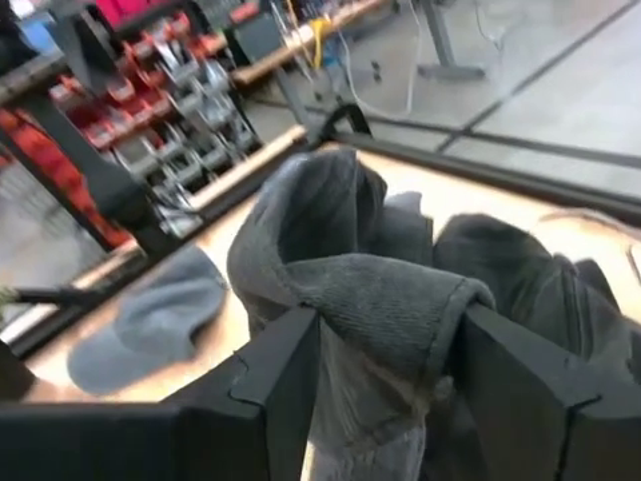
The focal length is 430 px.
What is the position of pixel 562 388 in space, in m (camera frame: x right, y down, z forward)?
(0.035, 0.021, 0.060)

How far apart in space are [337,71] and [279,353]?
4.107m

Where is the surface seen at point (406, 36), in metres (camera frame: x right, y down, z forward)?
(0.837, -1.973, 4.131)

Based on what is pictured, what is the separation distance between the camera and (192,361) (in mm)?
510

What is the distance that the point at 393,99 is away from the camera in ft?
10.337

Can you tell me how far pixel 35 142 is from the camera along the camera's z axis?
2.273 m

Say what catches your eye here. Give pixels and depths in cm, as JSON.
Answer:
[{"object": "dark hat", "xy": [374, 314], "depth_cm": 9.7}]

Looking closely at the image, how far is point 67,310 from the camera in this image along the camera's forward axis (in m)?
0.724

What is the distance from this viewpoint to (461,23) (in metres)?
3.625

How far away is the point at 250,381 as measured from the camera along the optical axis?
0.065 meters

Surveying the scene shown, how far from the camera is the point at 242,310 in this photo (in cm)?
54.0

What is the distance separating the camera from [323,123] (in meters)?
0.820

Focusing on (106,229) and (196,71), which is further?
(106,229)

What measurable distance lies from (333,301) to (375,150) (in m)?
0.630

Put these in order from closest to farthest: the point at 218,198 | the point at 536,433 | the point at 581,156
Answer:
1. the point at 536,433
2. the point at 218,198
3. the point at 581,156

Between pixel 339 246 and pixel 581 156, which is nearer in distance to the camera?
pixel 339 246

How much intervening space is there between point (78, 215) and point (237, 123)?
41.83 inches

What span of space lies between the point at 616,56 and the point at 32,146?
10.386 feet
